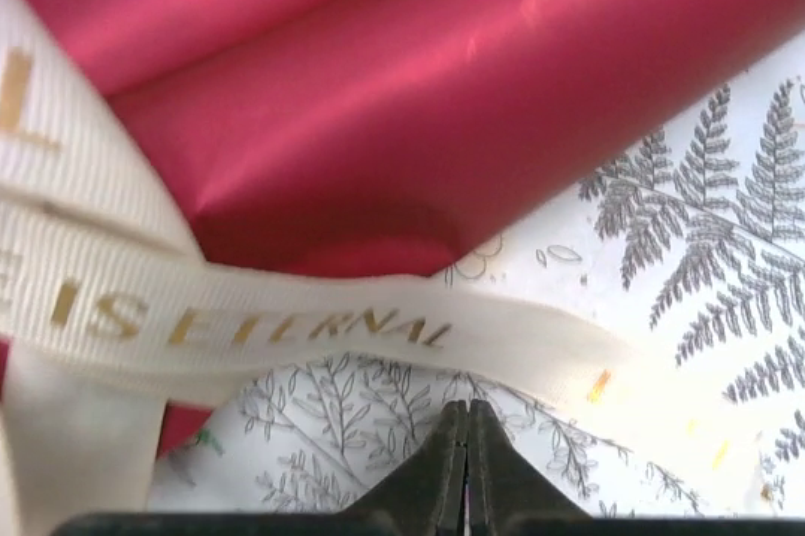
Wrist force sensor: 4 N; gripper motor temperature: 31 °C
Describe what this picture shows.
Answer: A cream ribbon with gold lettering lies by a shiny red sheet of material on a white surface with dark leaf drawings, with a dark gripper at the bottom edge.
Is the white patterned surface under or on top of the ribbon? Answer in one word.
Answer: Under
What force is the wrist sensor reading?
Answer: The wrist sensor reads 4 N.
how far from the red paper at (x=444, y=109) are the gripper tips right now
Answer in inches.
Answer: 3.1 inches
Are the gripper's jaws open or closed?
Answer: They look closed.
